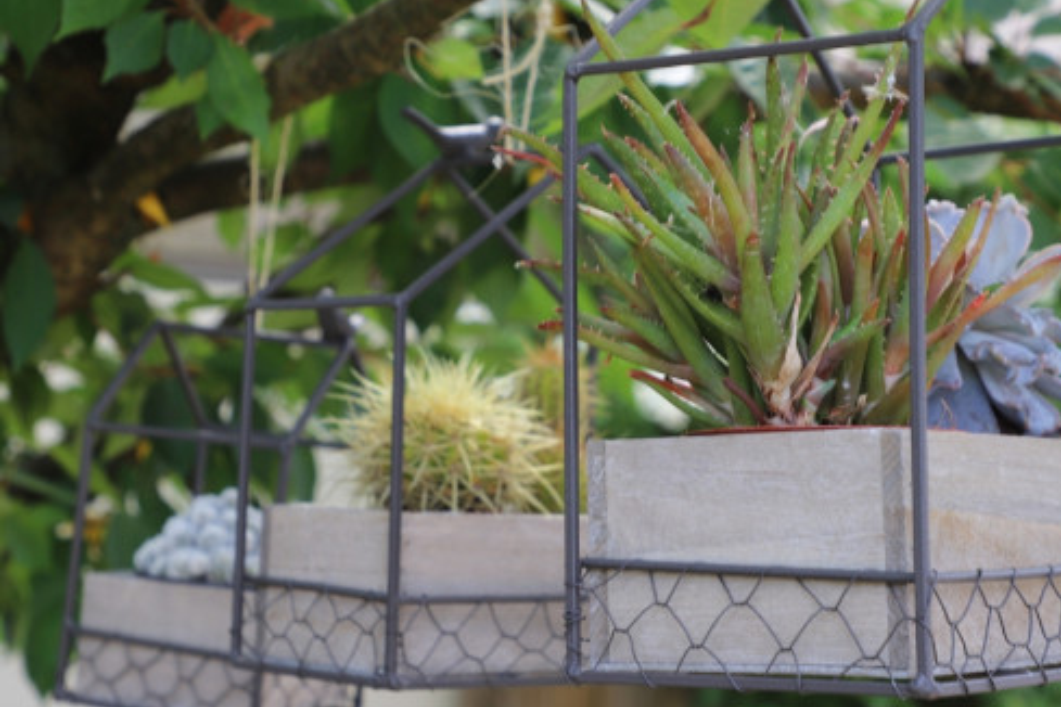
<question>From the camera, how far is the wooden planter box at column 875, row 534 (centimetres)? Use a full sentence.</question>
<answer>Along the camera's viewing axis, the wooden planter box at column 875, row 534 is 62.4 centimetres out.</answer>
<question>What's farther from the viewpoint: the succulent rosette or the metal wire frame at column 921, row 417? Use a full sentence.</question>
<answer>Between the succulent rosette and the metal wire frame at column 921, row 417, the greater distance from the camera belongs to the succulent rosette.</answer>
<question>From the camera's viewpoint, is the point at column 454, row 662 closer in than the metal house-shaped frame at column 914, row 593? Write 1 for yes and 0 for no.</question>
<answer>0</answer>
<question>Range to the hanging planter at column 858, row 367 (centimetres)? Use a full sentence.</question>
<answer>Looking through the camera, the hanging planter at column 858, row 367 is about 67.4 centimetres away.</answer>
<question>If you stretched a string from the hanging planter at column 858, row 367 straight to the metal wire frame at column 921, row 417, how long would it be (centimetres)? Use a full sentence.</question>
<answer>The distance of the hanging planter at column 858, row 367 from the metal wire frame at column 921, row 417 is about 6.5 centimetres.</answer>
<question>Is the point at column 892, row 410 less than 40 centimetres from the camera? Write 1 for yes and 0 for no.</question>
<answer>0</answer>
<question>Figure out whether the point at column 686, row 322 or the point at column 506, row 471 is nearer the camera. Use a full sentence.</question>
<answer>When the point at column 506, row 471 and the point at column 686, row 322 are compared by distance to the camera, the closer is the point at column 686, row 322.</answer>
